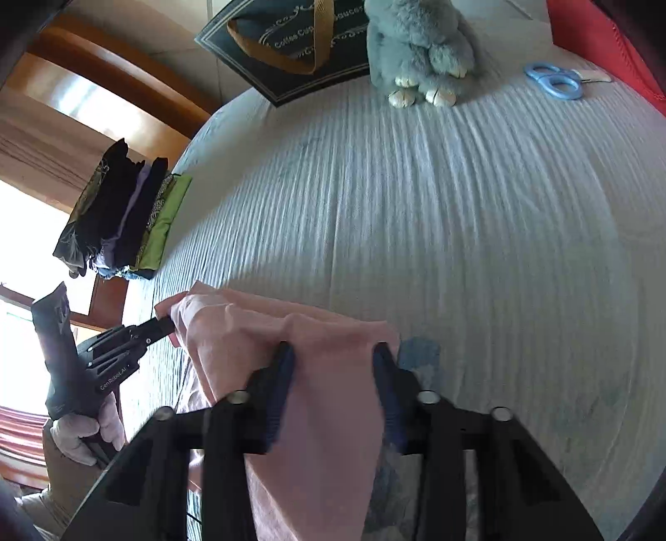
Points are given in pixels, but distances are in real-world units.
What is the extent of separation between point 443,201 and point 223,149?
0.393 metres

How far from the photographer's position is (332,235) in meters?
0.195

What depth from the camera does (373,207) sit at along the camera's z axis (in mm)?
182

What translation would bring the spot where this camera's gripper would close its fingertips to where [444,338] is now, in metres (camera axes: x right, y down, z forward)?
(0.063, -0.005, 0.004)

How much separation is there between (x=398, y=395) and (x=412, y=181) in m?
0.148

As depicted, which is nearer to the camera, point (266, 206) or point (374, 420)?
point (374, 420)

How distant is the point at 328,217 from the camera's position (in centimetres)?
20.3

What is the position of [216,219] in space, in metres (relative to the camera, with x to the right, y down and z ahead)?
(-0.153, -0.083, 0.310)

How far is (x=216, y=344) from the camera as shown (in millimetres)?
124

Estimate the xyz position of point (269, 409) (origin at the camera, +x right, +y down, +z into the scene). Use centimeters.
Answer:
(-2.0, 4.2, 7.5)

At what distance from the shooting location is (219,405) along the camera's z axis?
0.235ft

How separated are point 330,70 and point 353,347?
31.2cm

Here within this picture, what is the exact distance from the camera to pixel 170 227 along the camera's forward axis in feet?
1.377

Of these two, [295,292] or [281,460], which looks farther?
[295,292]

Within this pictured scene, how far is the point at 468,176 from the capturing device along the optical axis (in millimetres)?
147

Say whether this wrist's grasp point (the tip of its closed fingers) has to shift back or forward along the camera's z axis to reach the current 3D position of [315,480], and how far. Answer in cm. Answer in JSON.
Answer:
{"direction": "back", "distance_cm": 2.9}

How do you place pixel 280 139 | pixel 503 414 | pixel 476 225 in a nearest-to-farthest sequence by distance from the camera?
pixel 503 414 < pixel 476 225 < pixel 280 139

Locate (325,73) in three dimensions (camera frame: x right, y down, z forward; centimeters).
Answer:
(-0.7, -26.0, 24.2)

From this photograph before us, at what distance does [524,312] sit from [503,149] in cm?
11.6

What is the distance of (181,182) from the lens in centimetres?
41.9

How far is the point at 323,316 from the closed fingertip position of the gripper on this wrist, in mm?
33

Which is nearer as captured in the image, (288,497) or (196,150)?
(288,497)

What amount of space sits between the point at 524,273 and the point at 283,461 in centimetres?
16.1

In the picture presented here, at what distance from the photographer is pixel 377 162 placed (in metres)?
0.191

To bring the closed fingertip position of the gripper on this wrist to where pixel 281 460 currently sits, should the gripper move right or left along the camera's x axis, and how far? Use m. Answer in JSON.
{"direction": "left", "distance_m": 0.025}

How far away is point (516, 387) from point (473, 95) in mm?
230

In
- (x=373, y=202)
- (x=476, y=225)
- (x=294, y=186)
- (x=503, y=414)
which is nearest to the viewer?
(x=503, y=414)
